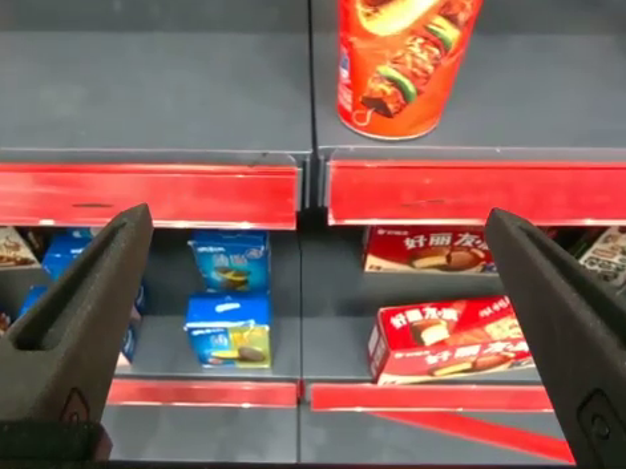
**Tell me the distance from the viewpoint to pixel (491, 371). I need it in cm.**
about 58.8 centimetres

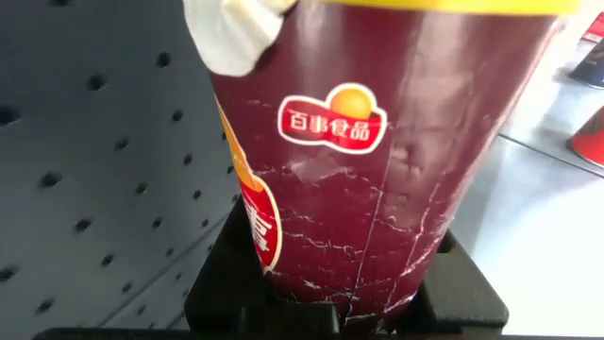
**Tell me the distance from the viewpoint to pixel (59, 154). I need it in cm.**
about 9.6 centimetres

